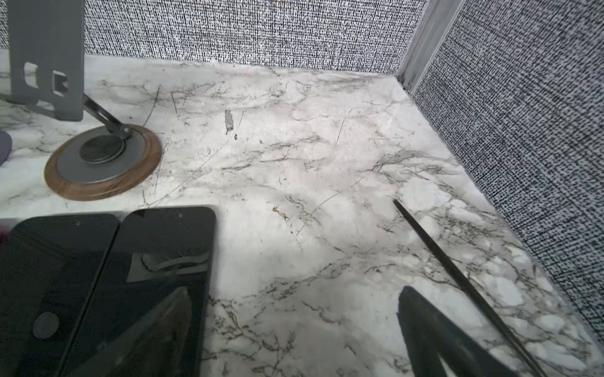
How far ahead, along the approach direction, is the phones at 163,254 from the gripper fingers? (Unit: cm) Digits only.
5.4
Lateral offset direction of the phone stand at 46,58 relative to the TCP: left or right?
left
how far away is the phone stand at 46,58 from the camera in this shot
(Unit: cm) Digits only.
14.1
